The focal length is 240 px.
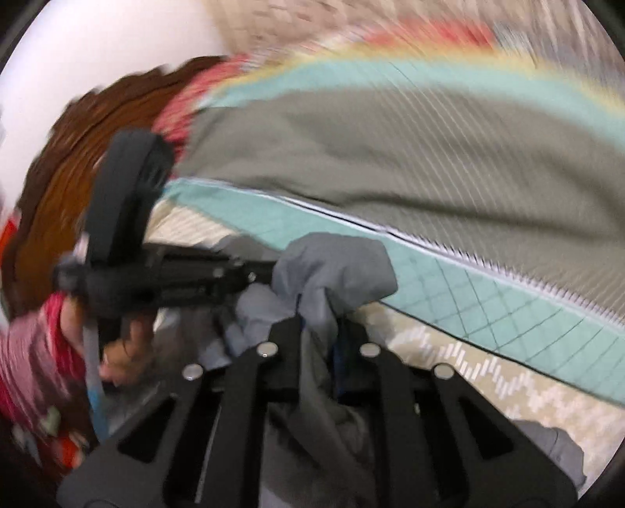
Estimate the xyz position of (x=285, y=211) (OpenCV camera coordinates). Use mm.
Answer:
(-50, -65, 395)

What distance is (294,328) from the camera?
0.09 meters

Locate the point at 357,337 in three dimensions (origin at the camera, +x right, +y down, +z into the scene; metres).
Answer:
(0.016, 0.033, 0.088)

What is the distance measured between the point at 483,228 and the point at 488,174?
66mm

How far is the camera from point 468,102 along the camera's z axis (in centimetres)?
22.3

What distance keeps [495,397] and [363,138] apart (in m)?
0.36

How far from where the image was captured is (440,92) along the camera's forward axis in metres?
0.25

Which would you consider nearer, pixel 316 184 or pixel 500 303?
pixel 500 303

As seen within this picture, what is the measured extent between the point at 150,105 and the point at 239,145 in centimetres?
81.2

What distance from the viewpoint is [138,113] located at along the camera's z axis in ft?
2.46

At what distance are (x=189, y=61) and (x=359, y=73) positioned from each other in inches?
46.02

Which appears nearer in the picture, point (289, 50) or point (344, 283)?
point (344, 283)

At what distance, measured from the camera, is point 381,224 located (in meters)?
0.31

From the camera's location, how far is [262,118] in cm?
45.4

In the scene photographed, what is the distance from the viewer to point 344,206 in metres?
0.34

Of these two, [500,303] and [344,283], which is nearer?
[344,283]

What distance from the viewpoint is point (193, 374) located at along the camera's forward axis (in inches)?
2.53
